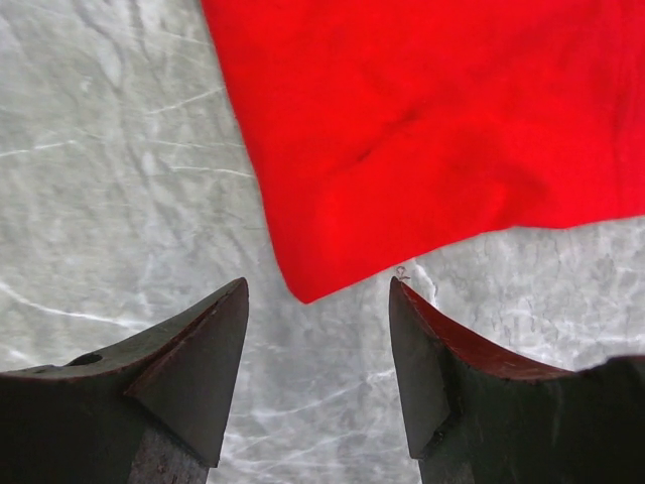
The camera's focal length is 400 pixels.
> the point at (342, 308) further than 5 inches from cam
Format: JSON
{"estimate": true}
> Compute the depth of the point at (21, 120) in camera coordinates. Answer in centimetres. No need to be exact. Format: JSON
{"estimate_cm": 15}
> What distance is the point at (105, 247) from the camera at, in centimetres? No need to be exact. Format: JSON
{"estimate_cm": 18}
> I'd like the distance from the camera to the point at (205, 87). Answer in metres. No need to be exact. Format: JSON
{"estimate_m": 0.16}
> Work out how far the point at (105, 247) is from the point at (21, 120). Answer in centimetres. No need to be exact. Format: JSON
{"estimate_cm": 6}
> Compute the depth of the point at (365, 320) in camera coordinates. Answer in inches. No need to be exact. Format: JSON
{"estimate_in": 8}
